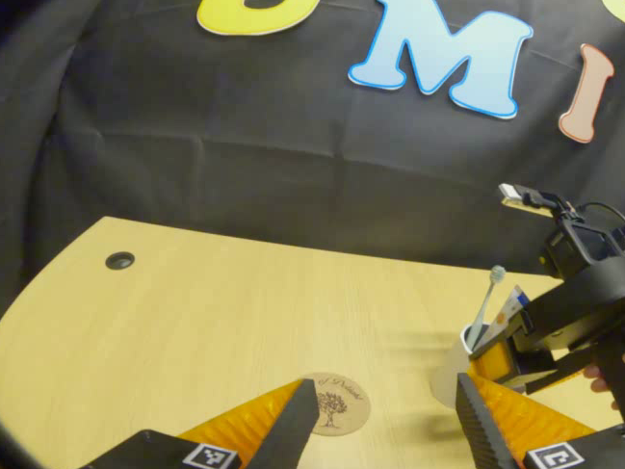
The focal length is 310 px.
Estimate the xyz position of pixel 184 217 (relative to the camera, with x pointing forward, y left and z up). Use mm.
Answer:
(793, 353, 55)

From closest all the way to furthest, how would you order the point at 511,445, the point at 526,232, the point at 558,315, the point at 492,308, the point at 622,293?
the point at 511,445
the point at 622,293
the point at 558,315
the point at 492,308
the point at 526,232

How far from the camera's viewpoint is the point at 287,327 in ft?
1.496

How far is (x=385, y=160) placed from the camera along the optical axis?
2.312 feet

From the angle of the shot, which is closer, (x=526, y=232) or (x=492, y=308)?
(x=492, y=308)

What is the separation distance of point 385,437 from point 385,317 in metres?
0.255

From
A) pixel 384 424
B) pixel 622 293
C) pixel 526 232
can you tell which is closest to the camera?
pixel 622 293

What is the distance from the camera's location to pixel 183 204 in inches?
30.61

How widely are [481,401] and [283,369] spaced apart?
1.074 feet

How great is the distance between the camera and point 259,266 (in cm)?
60.7

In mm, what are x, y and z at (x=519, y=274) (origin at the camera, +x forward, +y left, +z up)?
(721, -578, -130)

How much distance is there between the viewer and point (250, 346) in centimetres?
41.0

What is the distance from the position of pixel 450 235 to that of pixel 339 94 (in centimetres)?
50.8

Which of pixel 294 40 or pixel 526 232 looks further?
pixel 526 232

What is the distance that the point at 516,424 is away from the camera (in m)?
0.073

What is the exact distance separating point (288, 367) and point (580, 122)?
3.159 ft

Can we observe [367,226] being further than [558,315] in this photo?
Yes

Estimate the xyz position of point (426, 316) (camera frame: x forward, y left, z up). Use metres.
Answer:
(0.516, -0.202, -0.171)

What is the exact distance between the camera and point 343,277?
23.97 inches

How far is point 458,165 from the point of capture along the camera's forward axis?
69.0 cm

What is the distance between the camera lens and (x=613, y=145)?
56.6 centimetres

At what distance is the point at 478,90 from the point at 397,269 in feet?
1.768

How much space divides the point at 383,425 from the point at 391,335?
7.28 inches
